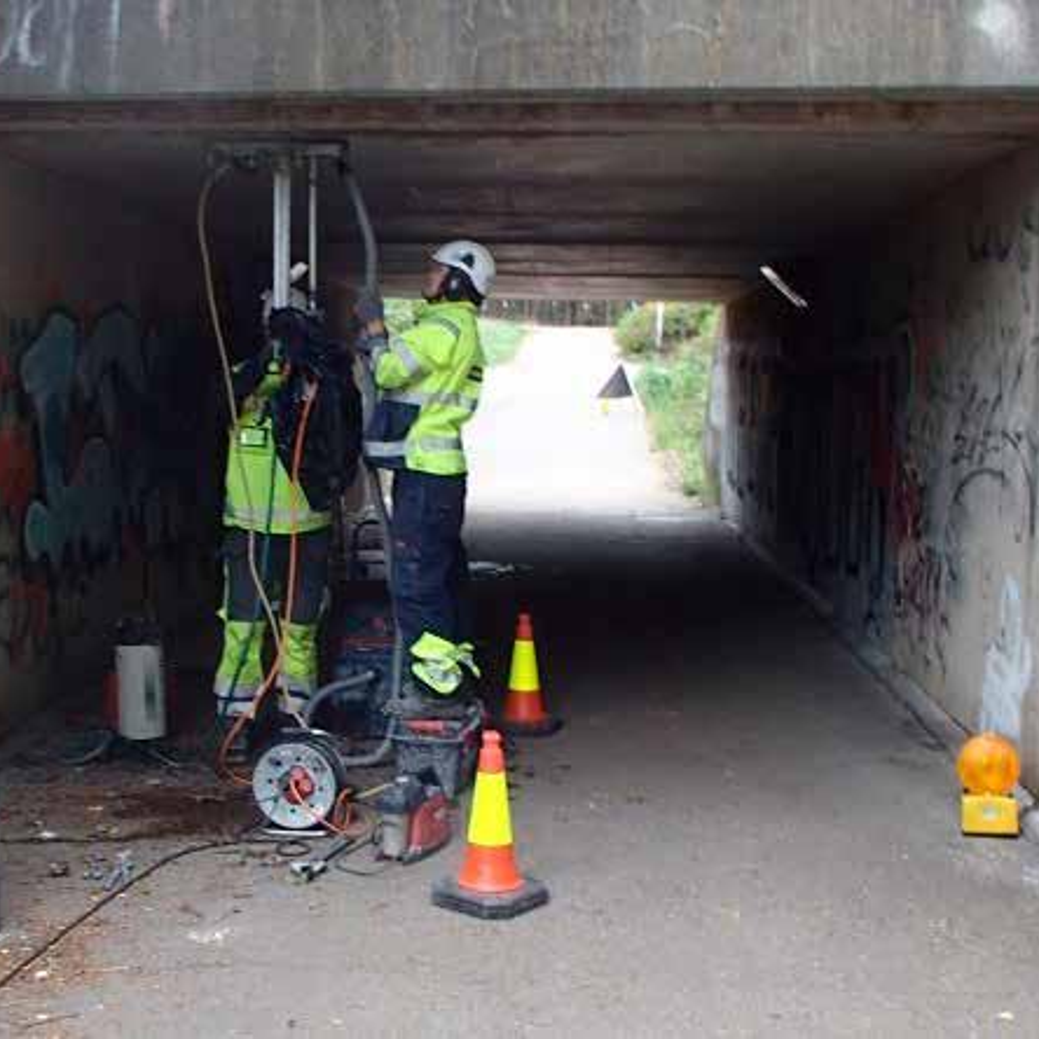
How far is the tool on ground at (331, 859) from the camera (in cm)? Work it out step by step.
Endpoints: (290, 874), (373, 834)
Actual size ≈ 36.1 cm
Apparent size = √((373 − 290)² + (874 − 834)²) = 92 px
Focal length ≈ 1520 px
Distance = focal length × actual size / apparent size = 1520 × 36.1 / 92 = 596.4 cm
